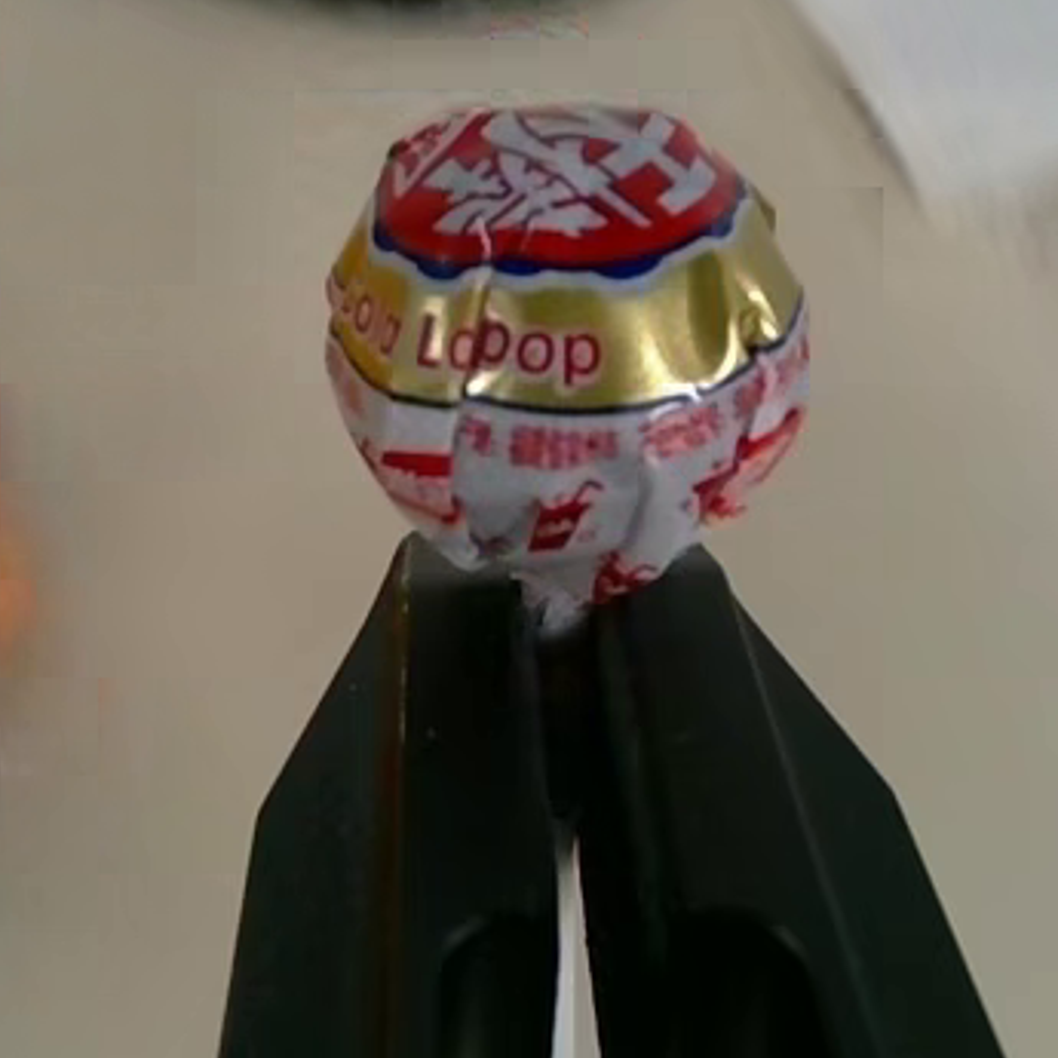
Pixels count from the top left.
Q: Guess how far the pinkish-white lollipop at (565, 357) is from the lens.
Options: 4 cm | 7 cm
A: 7 cm
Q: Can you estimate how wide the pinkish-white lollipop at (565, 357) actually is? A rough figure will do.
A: 3 cm
